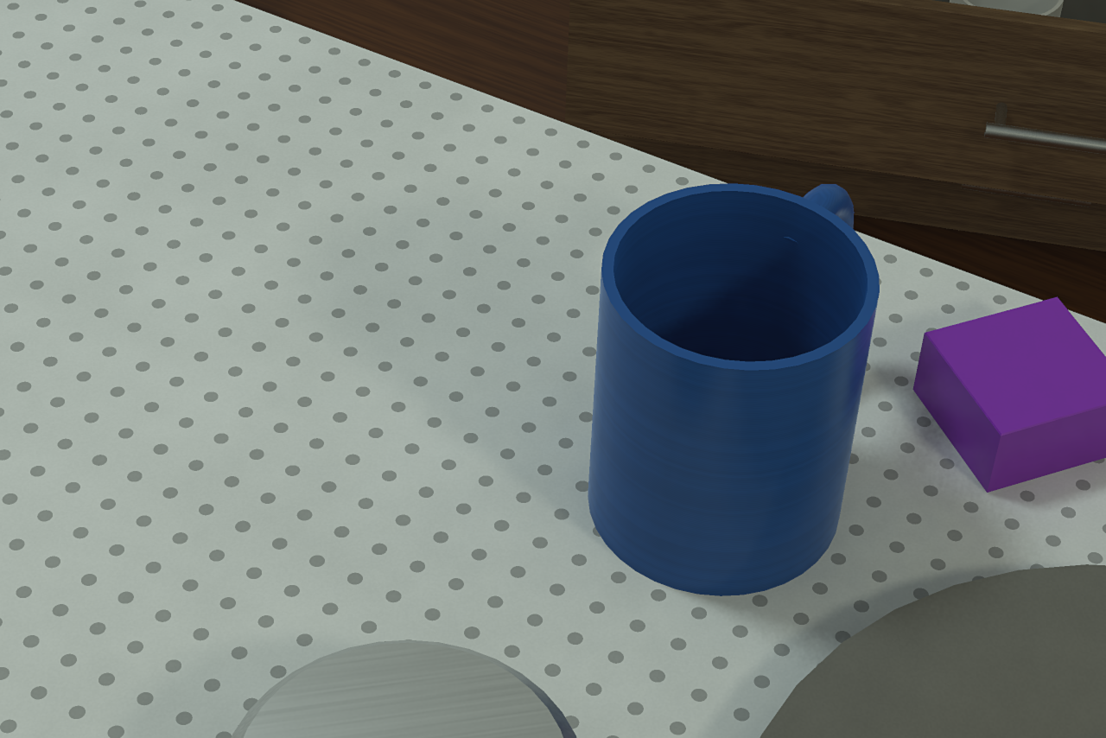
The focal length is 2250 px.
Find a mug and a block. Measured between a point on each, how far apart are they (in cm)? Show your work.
Mug: pixel (719, 430), depth ≈ 55.4 cm
Block: pixel (1016, 392), depth ≈ 62.3 cm
Gap across the image ≈ 8.8 cm
Depth gap = 62.3 − 55.4 = 6.9 cm
Distance = √(gap across the image² + depth gap²) = √(8.8² + 6.9²) = 11.2 cm
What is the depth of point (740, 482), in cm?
56.7
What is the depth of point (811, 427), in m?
0.560
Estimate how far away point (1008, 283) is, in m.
1.864
